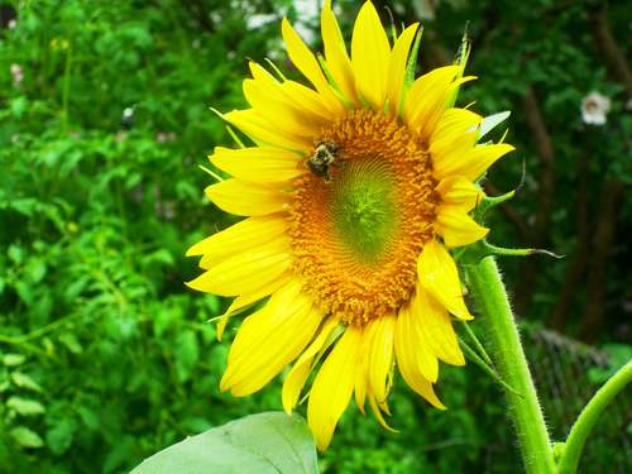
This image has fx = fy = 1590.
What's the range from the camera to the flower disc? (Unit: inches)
approx. 25.7 in

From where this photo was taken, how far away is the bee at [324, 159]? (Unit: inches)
approx. 25.3 in

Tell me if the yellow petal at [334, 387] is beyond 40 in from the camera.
no

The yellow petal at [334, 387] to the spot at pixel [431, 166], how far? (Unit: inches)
approx. 3.6 in

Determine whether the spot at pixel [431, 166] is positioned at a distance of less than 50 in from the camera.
yes

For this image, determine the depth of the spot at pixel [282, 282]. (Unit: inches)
approx. 25.3 in

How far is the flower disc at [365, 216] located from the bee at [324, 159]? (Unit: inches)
approx. 1.2 in

